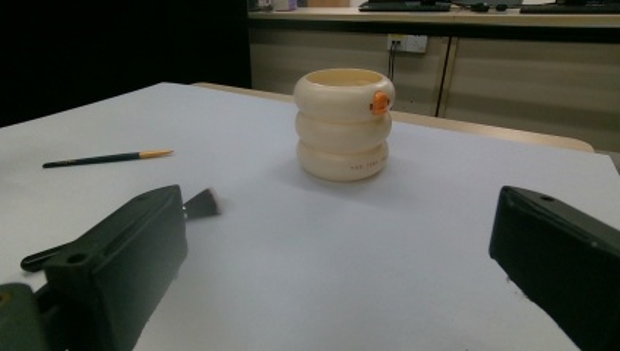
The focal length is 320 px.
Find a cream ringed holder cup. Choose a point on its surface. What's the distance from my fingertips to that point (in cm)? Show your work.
Where the fingertips would meet: pixel (334, 193), depth ≈ 11.2 cm
Cream ringed holder cup: pixel (344, 123), depth ≈ 30.0 cm
Ahead = object depth - fingertip depth = 30.0 - 11.2 = 18.8 cm
Right of the fingertips ≈ 2.4 cm
Down from the fingertips ≈ -5.5 cm
Straight-line distance = sqrt(ahead^2 + right^2 + down^2) = sqrt(18.8^2 + 2.4^2 + (-5.5)^2) = 19.7 cm
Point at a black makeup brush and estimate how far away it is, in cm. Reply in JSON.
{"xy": [201, 204], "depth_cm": 28.6}
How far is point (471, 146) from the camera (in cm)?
39.9
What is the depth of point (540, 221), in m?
0.07
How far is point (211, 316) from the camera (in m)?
0.20
